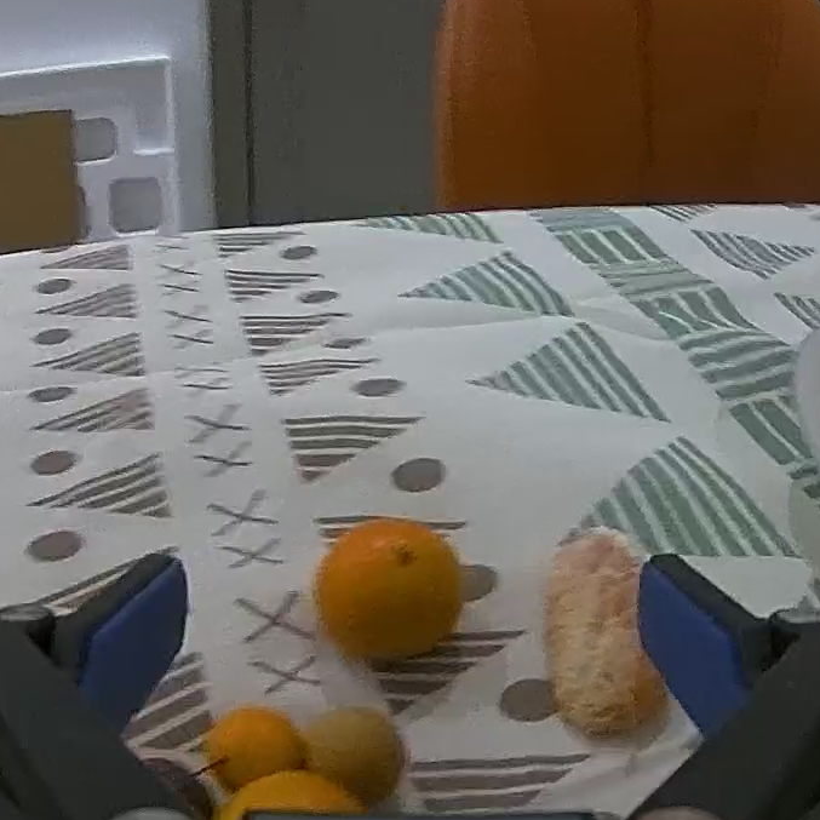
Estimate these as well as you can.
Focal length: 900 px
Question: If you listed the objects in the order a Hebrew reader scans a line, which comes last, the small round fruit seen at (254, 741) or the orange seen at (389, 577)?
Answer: The small round fruit

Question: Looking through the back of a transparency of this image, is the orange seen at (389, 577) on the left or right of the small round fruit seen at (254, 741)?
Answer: Left

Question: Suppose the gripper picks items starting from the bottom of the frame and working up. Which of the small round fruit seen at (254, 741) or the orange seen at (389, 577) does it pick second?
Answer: The orange

